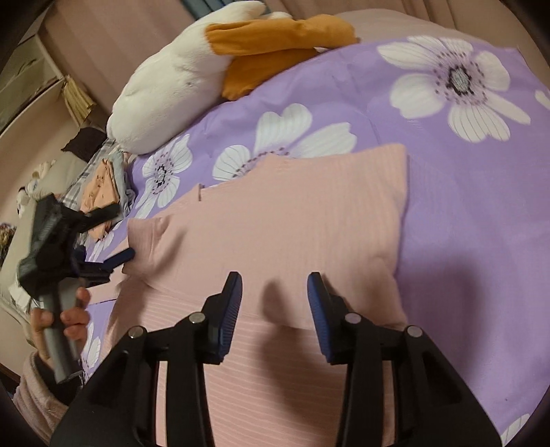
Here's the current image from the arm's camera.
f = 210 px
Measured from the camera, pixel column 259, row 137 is 0.304 metres away.
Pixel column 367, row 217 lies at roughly 0.128 metres from the camera.
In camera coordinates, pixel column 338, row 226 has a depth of 0.149 metres.
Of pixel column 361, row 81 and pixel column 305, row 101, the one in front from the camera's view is pixel column 361, row 81.
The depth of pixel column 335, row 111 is 0.246 metres.
